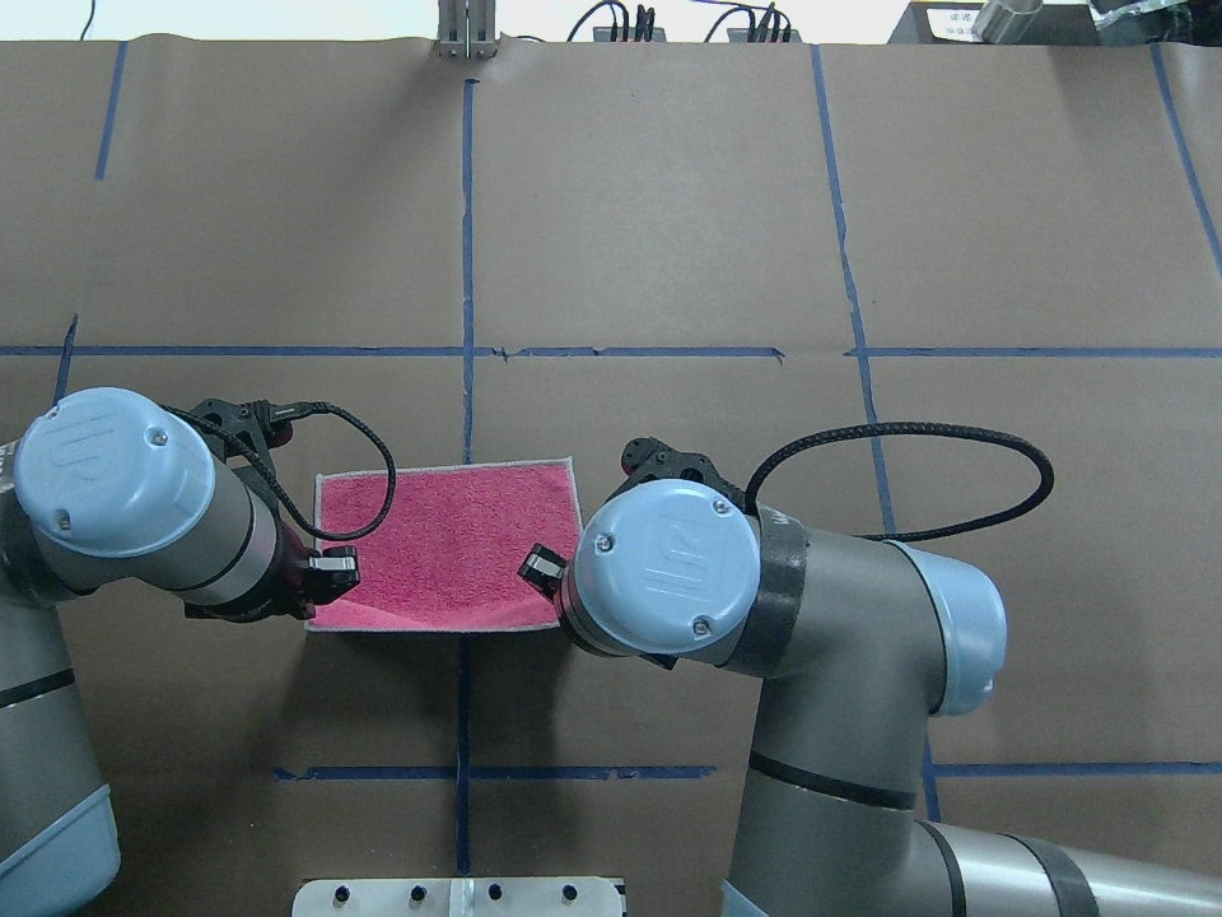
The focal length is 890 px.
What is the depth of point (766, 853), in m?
0.400
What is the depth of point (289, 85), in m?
1.020
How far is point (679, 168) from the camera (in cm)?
97.9
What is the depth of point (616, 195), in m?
0.971
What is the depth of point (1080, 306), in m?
0.925
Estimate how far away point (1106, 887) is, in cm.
41.2
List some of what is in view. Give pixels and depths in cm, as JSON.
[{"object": "aluminium frame post", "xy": [466, 28], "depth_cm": 98.9}, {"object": "silver metal cylinder", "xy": [999, 22], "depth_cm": 107.8}, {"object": "black flat box", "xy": [920, 23], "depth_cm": 110.8}]
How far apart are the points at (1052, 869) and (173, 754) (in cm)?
63.7
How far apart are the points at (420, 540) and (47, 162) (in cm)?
60.2
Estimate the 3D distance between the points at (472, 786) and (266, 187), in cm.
65.4
